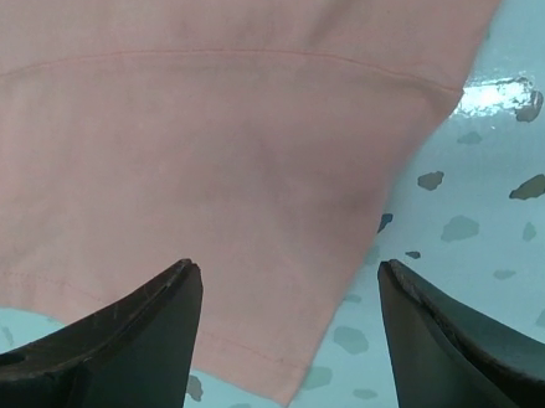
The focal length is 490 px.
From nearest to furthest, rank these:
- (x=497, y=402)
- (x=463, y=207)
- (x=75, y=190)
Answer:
1. (x=497, y=402)
2. (x=463, y=207)
3. (x=75, y=190)

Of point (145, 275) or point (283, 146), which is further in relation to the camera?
point (145, 275)

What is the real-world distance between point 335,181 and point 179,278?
0.294 feet

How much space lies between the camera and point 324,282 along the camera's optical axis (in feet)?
0.71

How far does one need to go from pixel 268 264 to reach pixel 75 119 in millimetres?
101

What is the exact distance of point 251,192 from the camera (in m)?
0.20

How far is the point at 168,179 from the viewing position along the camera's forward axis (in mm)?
207

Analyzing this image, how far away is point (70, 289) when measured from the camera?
0.786ft

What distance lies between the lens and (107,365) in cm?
7.7

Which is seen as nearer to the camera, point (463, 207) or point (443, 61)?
point (443, 61)

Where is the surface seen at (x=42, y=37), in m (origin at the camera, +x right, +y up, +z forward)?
(-0.087, 0.063, 0.189)

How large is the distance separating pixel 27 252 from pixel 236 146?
0.385ft

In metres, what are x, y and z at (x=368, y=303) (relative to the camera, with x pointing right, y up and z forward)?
(0.043, -0.045, 0.218)

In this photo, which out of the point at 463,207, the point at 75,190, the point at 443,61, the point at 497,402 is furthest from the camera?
the point at 75,190

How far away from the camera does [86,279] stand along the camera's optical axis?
0.23 metres

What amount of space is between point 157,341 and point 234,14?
0.12 m

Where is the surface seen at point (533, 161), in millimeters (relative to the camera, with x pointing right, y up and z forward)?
(98, 16, 179)

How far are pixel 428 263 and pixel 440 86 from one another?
2.94 inches

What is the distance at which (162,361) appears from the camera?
0.349 feet

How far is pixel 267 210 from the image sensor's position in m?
0.20

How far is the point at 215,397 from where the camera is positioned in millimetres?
259

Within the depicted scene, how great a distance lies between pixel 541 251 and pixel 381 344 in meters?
0.08

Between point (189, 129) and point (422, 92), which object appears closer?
point (422, 92)
